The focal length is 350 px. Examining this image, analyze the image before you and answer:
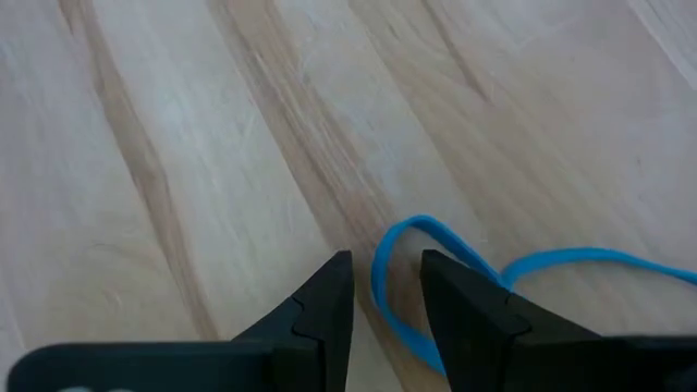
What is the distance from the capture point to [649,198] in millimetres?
108

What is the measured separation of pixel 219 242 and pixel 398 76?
0.075 m

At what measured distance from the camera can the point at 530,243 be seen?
0.105 metres

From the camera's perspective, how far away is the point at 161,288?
0.100m

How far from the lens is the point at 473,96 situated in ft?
0.367

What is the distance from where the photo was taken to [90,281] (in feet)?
0.327

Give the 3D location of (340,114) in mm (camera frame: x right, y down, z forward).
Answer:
(-3, -26, 110)

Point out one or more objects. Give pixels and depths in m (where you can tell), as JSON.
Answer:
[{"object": "tabletop", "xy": [163, 163], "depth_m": 0.106}, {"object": "blue rubber band", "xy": [451, 239]}]

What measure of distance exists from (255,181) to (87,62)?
2.63 inches

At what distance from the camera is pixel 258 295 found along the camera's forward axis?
0.100 metres

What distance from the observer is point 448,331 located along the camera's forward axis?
0.276 feet

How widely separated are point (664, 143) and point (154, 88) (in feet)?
0.533

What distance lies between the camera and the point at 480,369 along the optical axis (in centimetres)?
6.8

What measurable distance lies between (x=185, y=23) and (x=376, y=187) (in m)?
0.082

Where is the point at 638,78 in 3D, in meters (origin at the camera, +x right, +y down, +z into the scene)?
(0.094, -0.040, 0.114)
